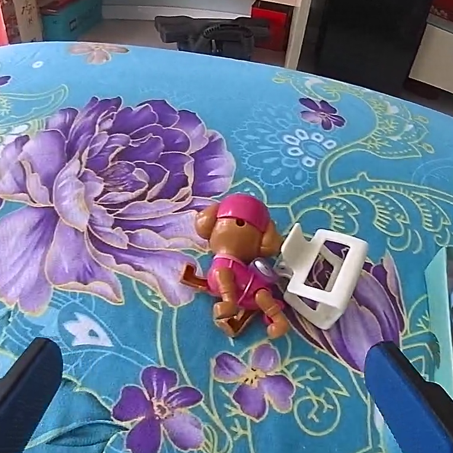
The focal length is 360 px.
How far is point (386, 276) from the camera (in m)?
0.22
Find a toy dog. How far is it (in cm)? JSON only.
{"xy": [238, 229], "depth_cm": 19.4}
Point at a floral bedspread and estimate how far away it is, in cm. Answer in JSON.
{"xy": [34, 197], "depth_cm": 24.0}
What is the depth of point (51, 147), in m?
0.27
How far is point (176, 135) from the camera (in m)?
0.29
